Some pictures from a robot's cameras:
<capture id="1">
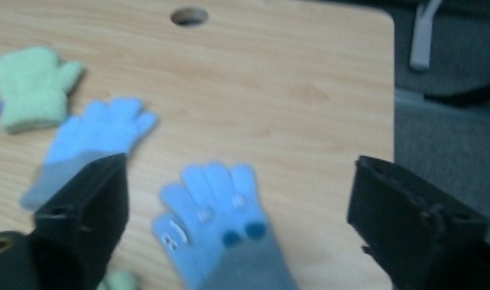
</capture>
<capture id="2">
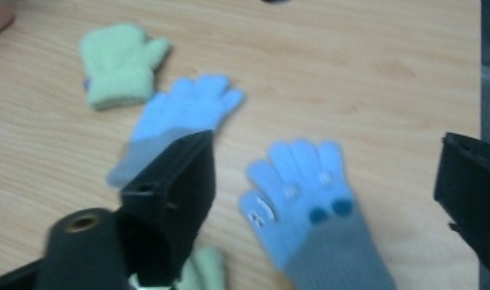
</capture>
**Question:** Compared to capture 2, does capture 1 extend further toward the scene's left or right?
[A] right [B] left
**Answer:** [A] right

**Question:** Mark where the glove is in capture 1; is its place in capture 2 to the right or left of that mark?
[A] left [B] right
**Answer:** [B] right

